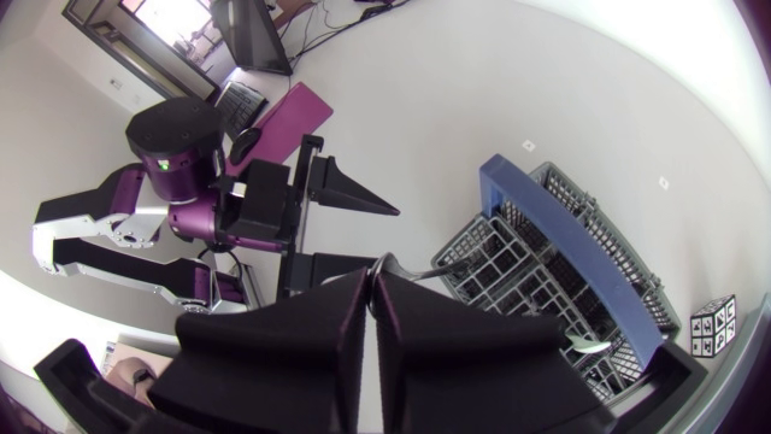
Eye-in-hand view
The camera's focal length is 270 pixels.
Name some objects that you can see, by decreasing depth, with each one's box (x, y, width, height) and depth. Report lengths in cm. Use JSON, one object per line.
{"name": "black keyboard", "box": [216, 81, 51, 59], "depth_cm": 83.3}
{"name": "black computer monitor", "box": [211, 0, 82, 75], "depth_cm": 71.9}
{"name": "black computer mouse", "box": [229, 128, 32, 37], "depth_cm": 67.3}
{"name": "purple desk mat", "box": [226, 82, 108, 93], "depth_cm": 64.3}

